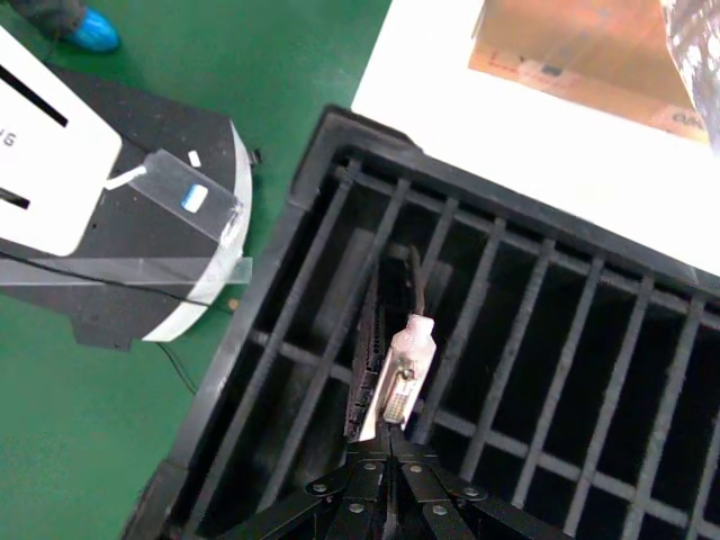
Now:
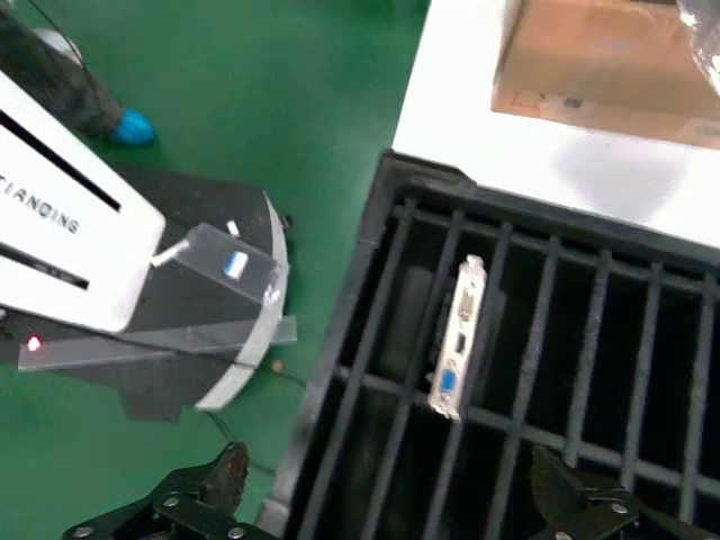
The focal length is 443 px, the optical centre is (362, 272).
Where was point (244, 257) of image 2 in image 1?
[203, 190]
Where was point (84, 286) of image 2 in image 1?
[25, 205]
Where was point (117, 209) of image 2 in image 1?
[64, 125]
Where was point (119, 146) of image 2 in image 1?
[77, 51]
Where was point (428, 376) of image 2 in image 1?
[350, 350]
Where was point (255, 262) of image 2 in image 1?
[215, 198]
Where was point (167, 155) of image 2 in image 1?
[132, 68]
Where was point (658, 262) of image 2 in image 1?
[600, 259]
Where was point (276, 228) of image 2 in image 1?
[241, 163]
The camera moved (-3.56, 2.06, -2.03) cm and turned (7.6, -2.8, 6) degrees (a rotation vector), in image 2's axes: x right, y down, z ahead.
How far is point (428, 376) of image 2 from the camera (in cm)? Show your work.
Match in image 1: (350, 350)
Lens distortion: small
With the camera's turn undone = (350, 350) rotated by (-7.6, 2.8, -6) degrees = (383, 412)
Parallax in x = 383 - 428 = -45 px
Pixels from centre = 383 - 362 = 21 px
Depth = (focal length * move right - pixels from centre * move ahead) / parallax = (443 * (-3.56) - 21 * (-2.03)) / (-45) = (-1577.08 - (-42.63)) / (-45) = -1534.45 / (-45) = 34.1 cm
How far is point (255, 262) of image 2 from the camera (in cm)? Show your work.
Match in image 1: (215, 198)
Lens distortion: small
With the camera's turn undone = (215, 198) rotated by (-7.6, 2.8, -6) degrees = (236, 272)
Parallax in x = 236 - 255 = -19 px
Pixels from centre = 236 - 362 = -126 px
Depth = (focal length * move right - pixels from centre * move ahead) / parallax = (443 * (-3.56) - (-126) * (-2.03)) / (-19) = (-1577.08 - 255.78) / (-19) = -1832.86 / (-19) = 96.5 cm
